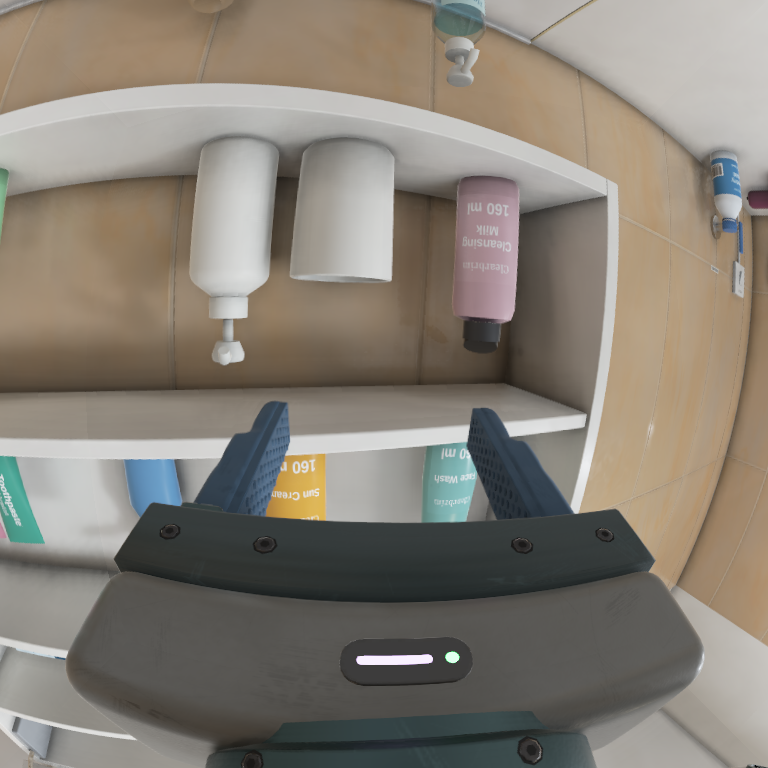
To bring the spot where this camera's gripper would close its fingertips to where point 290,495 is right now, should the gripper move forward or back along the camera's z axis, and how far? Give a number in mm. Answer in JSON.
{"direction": "forward", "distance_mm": 130}

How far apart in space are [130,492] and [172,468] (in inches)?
2.06

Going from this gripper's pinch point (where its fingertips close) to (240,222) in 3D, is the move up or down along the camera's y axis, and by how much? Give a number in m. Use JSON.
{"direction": "up", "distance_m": 0.128}

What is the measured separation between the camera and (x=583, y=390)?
0.325 meters

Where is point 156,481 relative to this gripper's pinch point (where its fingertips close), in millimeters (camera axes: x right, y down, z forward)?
(-208, 72, 135)

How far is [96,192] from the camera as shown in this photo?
0.833 ft

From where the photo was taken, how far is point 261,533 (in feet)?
0.224

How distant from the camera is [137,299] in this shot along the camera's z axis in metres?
0.294

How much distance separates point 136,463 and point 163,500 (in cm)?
4.4

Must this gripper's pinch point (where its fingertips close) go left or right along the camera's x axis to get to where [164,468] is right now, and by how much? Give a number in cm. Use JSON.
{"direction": "left", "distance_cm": 20.0}

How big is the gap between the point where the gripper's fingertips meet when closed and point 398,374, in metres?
0.235

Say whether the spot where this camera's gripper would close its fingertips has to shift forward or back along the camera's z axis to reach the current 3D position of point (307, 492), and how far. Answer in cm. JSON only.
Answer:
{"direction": "forward", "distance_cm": 13.5}

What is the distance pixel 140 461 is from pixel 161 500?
0.043m

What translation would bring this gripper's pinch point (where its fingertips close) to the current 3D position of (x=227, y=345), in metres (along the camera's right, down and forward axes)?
(-0.114, -0.046, 0.101)

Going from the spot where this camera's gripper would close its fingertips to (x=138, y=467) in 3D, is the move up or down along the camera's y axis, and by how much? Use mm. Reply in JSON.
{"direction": "down", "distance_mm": 58}

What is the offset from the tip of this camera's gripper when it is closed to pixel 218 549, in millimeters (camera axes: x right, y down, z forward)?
(-30, 13, -100)

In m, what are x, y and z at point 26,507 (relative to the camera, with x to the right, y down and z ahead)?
(-0.328, 0.113, 0.224)

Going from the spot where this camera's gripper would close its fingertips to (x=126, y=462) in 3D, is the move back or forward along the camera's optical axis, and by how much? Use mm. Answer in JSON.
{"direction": "forward", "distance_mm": 127}

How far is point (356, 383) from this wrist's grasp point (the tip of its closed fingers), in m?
0.222

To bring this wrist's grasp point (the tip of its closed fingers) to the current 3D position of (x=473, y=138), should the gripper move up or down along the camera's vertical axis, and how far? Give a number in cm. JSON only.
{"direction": "up", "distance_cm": 19.1}
